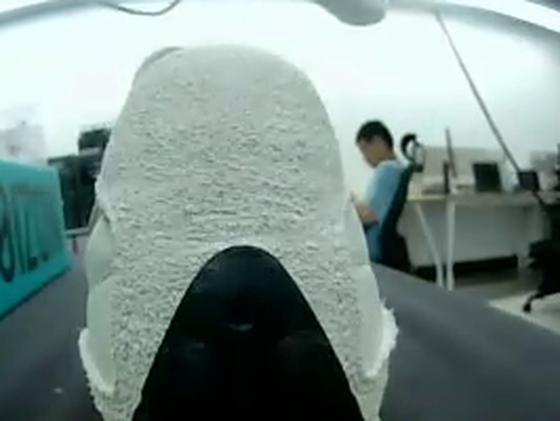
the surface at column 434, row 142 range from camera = 3566 millimeters.
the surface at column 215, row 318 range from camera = 78 millimeters.
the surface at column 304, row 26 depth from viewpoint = 3340 millimeters.
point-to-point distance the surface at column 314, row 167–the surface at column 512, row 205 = 4152 millimeters.
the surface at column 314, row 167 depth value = 92 millimeters.
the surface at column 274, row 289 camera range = 81 millimeters.
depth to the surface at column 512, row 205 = 3669 millimeters.
